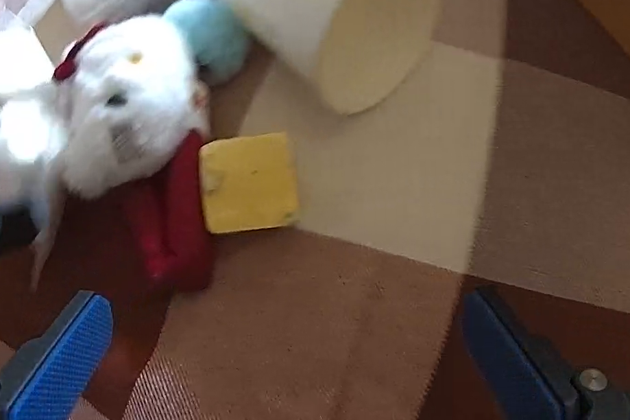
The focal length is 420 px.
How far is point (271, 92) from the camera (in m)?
0.20
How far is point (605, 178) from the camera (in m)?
0.16
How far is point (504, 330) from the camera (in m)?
0.09
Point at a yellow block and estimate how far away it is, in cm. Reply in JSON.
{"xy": [247, 176], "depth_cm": 15.4}
